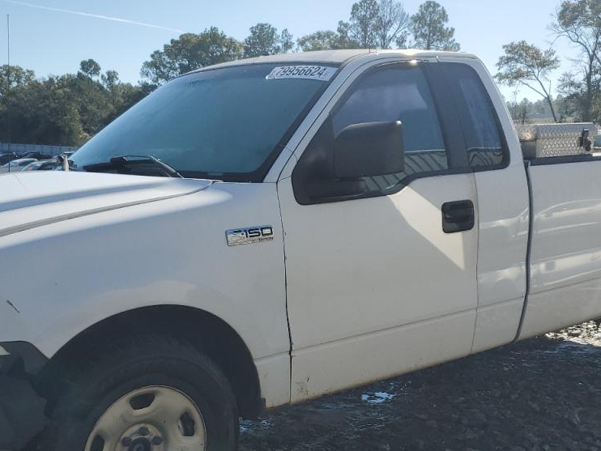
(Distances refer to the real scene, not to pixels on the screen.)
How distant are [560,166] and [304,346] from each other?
2.04 meters

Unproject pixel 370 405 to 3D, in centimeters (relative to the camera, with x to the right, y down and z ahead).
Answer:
(45, 114, 496)

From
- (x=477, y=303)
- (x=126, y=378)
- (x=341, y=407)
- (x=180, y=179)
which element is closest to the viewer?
(x=126, y=378)

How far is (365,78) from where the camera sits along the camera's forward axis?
3804 millimetres

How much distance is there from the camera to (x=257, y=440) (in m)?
4.31

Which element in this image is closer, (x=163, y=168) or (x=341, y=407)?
(x=163, y=168)

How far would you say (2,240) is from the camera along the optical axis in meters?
2.64

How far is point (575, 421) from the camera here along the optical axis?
4.69m

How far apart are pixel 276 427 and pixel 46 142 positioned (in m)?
77.0

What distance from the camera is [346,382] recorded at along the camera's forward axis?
356 cm

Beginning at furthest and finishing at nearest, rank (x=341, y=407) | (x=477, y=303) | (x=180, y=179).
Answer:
(x=341, y=407) > (x=477, y=303) > (x=180, y=179)

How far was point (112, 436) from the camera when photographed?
9.20ft

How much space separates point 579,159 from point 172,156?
2.41 metres

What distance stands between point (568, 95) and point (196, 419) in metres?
60.9

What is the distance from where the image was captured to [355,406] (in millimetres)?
4933

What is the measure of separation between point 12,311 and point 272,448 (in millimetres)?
2057

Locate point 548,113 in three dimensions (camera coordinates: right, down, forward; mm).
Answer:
(25098, -11220, 81994)

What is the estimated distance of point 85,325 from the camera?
2.67 m

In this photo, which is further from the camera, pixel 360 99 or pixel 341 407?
pixel 341 407

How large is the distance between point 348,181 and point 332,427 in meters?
1.74

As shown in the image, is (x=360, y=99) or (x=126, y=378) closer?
(x=126, y=378)

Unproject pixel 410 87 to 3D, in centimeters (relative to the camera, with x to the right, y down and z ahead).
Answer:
(55, -69, 404)

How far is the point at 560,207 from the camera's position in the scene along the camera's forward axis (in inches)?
177
